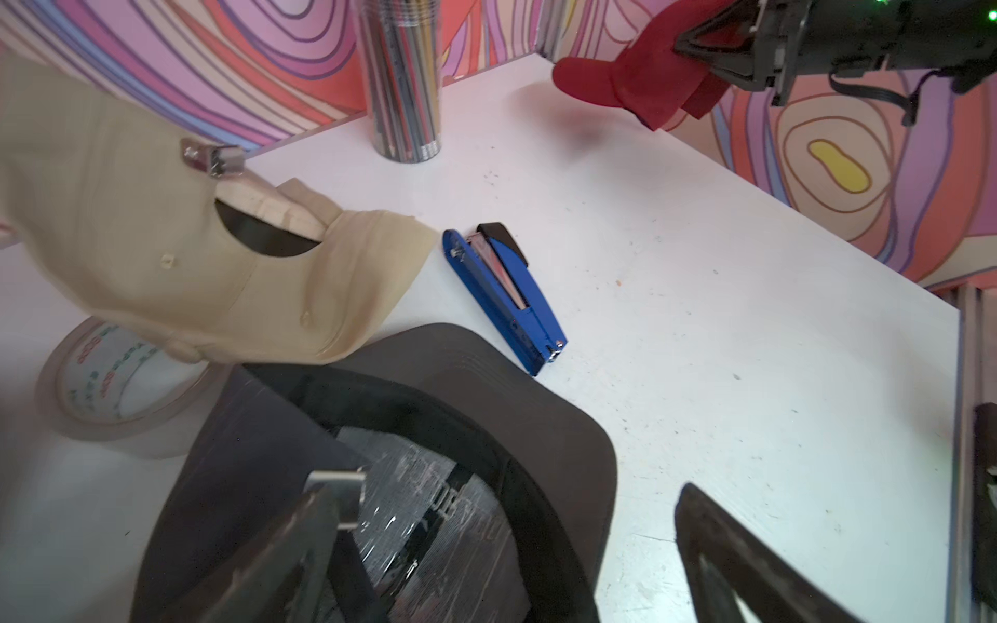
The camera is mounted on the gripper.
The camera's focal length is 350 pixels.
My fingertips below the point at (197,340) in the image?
Yes.
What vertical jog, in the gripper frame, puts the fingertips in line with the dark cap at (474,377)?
78 millimeters down.
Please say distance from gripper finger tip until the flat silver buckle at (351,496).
About 68 millimeters.
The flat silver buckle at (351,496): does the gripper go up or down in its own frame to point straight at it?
Down.
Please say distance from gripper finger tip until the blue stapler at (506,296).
About 222 millimeters.
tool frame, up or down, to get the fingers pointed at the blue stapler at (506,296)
Down.
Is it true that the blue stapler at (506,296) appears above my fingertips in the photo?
Yes.
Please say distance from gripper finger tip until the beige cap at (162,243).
About 249 millimeters.
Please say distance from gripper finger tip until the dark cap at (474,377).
About 174 millimeters.
